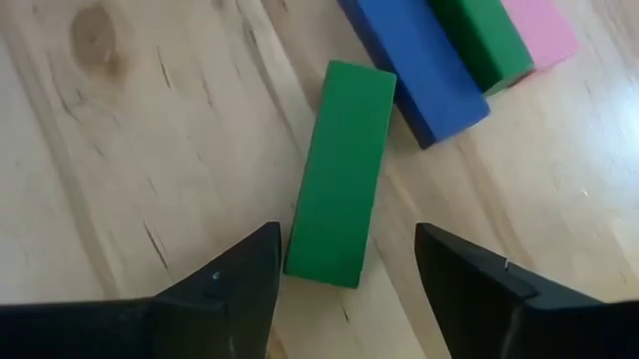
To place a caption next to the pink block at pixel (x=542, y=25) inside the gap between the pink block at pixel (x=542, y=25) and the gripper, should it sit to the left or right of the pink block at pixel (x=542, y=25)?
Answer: left
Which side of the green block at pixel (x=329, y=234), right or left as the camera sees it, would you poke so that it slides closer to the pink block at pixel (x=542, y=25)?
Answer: left
